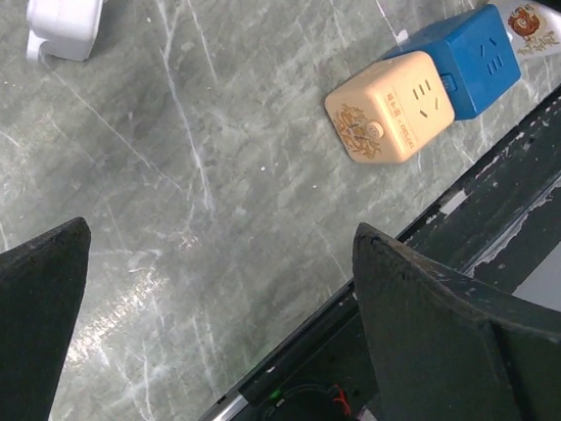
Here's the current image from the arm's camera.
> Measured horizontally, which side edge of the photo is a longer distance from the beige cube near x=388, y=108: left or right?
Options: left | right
left
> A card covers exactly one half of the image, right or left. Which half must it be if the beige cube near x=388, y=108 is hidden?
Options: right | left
right
